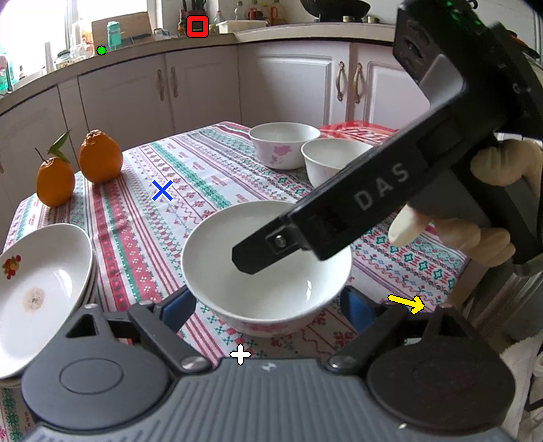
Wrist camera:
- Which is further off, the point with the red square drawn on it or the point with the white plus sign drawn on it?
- The point with the red square drawn on it.
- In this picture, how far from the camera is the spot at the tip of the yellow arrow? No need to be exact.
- About 18 cm.
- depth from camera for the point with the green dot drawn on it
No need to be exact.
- About 84 cm.
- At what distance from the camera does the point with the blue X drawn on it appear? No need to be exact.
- About 34 cm.
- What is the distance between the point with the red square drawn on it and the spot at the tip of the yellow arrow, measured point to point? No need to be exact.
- About 165 cm.
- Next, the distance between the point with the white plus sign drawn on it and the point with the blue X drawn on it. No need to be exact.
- About 26 cm.
